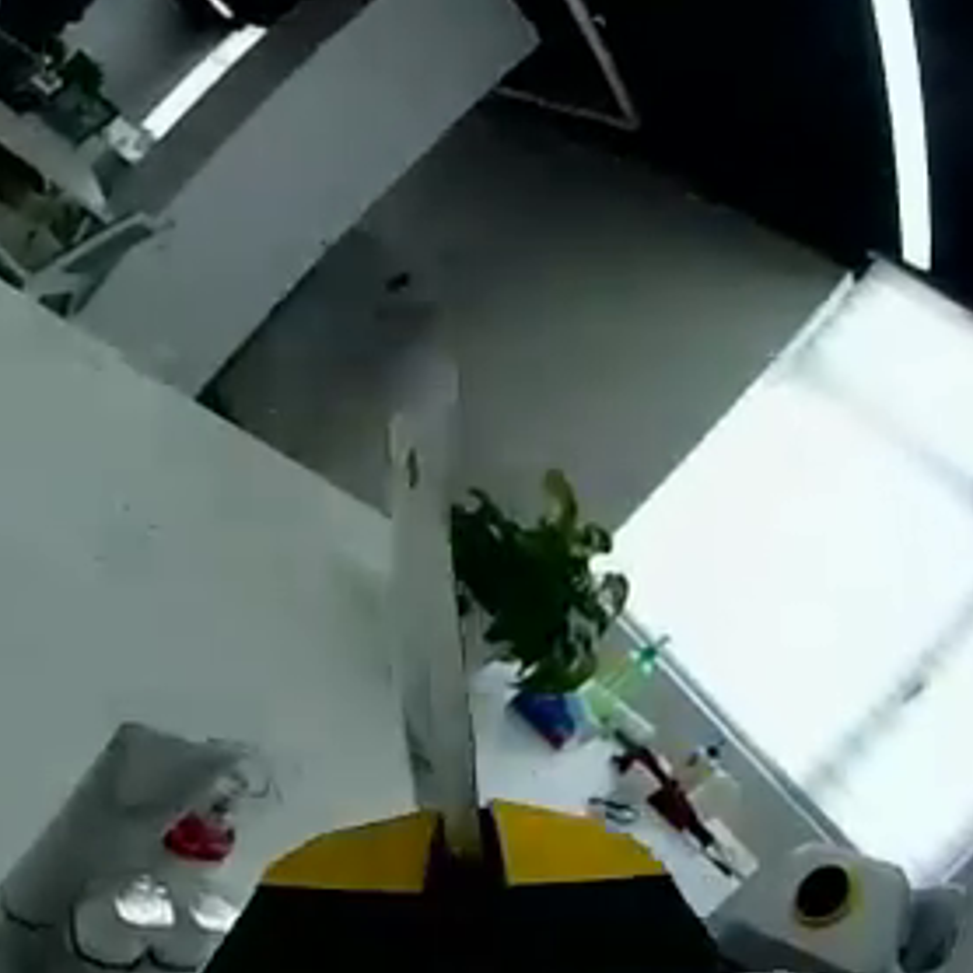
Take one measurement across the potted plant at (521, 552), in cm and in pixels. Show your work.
Actual span ≈ 34.4 cm
Edge pixels: (475, 490), (598, 656)
Span in the image = sqrt((598 - 475)^2 + (656 - 490)^2) = 207 px
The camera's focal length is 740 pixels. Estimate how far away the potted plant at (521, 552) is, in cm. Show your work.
Distance from the camera = focal length * actual span / span in the image = 740 * 34.4 / 207 = 123.0 cm
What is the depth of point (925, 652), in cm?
205.2
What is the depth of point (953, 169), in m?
2.011
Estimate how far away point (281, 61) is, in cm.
300.5
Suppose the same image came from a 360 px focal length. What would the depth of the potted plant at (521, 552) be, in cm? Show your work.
Distance from the camera = focal length * actual span / span in the image = 360 * 34.4 / 207 = 59.8 cm
